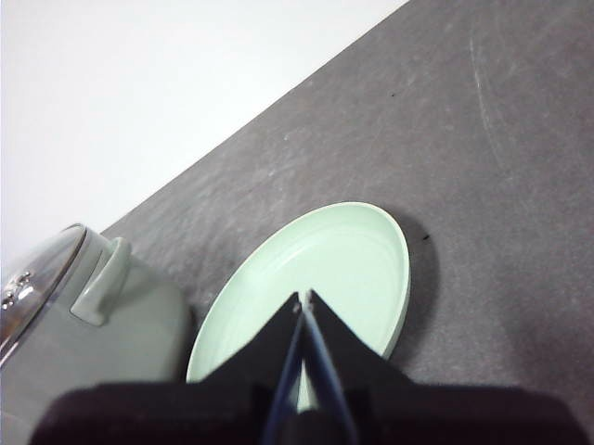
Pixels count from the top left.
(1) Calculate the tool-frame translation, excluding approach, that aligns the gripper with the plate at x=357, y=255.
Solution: right by 4.2 centimetres, down by 6.8 centimetres
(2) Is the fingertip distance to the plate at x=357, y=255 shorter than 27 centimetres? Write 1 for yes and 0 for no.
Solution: 1
